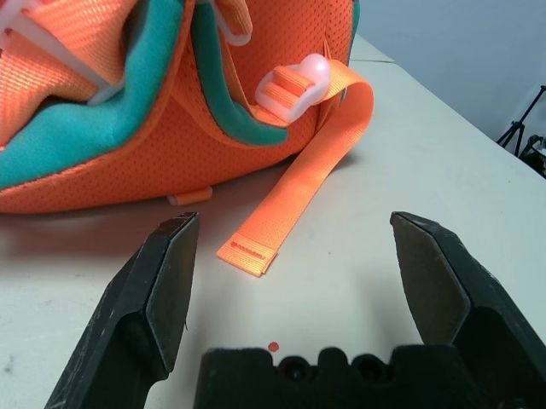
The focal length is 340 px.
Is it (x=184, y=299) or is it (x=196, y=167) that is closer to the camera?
(x=184, y=299)

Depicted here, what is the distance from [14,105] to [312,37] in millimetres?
153

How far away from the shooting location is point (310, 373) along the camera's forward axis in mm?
62

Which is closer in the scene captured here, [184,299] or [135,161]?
[184,299]

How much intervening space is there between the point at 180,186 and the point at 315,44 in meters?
0.115

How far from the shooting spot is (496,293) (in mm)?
77

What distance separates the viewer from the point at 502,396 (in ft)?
0.228

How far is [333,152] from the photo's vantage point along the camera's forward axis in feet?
0.776

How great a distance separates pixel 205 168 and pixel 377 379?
138mm

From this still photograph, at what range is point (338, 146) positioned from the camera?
23.8 cm

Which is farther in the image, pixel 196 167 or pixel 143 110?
pixel 196 167

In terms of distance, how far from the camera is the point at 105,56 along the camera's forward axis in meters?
0.104

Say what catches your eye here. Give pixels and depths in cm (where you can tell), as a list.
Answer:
- orange strap (294, 192): 20.9 cm
- backpack (171, 112)

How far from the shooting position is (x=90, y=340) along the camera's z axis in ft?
0.225

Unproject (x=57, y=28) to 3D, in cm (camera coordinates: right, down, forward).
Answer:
(-6.3, -5.2, 9.9)

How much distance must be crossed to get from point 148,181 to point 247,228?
0.057 m

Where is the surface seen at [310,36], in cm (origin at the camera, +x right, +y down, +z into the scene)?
(2.4, -9.7, 19.4)

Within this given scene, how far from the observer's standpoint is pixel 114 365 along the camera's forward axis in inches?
2.73
